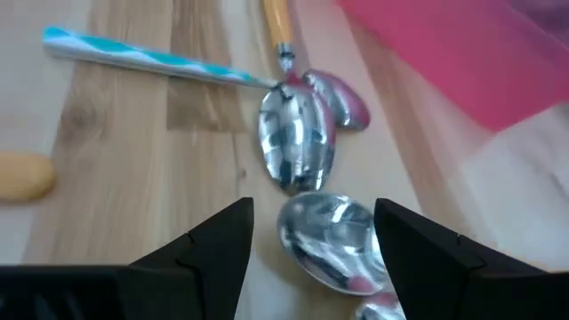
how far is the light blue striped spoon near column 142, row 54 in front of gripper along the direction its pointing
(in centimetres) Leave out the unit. 5.9
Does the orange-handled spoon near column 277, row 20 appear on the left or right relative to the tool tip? left
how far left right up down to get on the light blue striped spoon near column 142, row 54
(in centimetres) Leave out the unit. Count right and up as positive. -8.5, 5.5
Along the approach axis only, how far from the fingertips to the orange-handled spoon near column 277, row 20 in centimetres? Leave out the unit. 12.2
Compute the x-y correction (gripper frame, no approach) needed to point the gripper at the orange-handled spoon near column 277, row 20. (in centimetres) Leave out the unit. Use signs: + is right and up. -1.8, 7.7
